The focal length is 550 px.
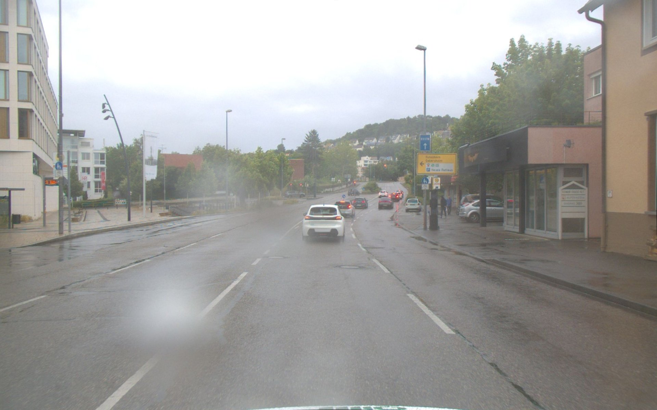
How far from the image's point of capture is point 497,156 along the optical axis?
3123cm

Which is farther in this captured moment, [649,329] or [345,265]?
[345,265]

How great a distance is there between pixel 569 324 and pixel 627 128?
981 centimetres

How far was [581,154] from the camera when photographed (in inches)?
864

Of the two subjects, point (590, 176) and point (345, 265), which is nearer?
point (345, 265)

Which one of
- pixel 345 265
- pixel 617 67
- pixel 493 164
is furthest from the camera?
pixel 493 164

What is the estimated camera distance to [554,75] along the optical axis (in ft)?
111

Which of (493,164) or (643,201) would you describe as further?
(493,164)

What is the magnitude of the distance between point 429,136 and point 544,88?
35.2 ft

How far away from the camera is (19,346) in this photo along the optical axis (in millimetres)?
6126

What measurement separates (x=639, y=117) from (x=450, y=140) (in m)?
34.6

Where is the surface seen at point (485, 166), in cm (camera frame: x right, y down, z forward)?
(865, -192, 3149)

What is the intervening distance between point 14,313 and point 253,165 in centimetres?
5725

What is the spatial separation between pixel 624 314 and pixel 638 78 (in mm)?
8781

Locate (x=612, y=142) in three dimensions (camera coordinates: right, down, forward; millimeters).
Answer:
(7941, -1614, 15772)

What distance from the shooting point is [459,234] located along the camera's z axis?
2617cm

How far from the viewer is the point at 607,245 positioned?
1586 cm

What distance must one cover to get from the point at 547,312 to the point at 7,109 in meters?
54.1

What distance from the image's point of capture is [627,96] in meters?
14.9

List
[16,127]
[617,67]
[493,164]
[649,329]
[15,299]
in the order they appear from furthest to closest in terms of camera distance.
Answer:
1. [16,127]
2. [493,164]
3. [617,67]
4. [15,299]
5. [649,329]

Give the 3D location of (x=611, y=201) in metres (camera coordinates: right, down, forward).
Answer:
(7.94, 0.00, 15.79)

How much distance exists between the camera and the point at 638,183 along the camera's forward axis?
14.4 m

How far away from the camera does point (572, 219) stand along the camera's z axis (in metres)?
22.3
